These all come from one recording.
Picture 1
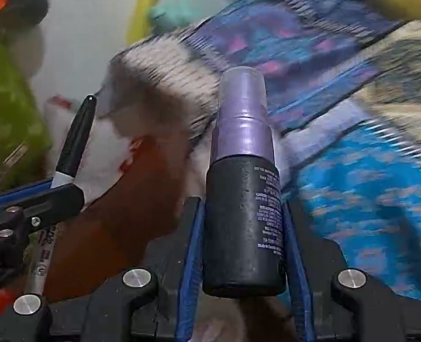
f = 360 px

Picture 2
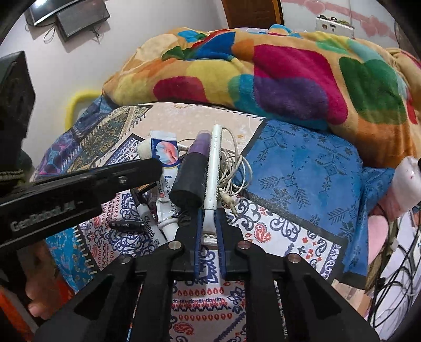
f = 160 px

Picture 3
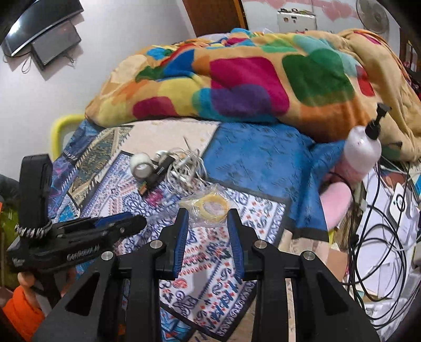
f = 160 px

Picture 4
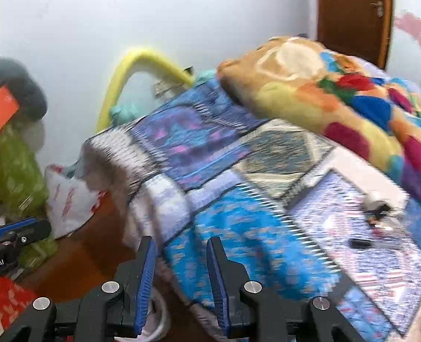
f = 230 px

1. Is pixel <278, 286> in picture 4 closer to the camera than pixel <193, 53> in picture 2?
Yep
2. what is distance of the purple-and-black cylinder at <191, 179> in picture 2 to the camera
Around 11.9 cm
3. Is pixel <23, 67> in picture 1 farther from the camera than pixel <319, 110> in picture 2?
Yep
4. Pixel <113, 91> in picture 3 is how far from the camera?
Around 48.2 cm
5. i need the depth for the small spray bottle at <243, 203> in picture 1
Around 11.3 cm
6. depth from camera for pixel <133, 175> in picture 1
Around 107.7 cm
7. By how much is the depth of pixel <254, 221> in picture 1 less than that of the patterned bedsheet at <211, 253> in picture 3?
5.4 cm
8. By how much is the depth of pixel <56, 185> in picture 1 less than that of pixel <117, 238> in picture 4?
68.1 cm
